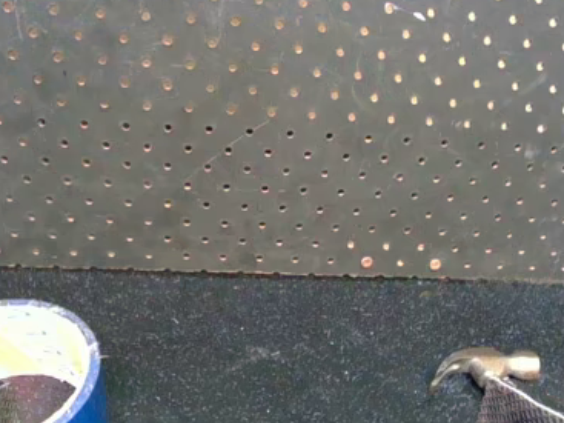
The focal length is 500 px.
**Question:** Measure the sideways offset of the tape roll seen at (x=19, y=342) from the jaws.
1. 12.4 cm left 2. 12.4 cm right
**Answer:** 1

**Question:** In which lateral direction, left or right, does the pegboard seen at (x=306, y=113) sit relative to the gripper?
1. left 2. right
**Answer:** 2

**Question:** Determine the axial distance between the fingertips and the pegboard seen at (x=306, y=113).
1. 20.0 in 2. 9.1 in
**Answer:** 2

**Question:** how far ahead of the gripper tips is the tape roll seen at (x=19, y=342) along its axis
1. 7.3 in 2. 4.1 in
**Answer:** 2

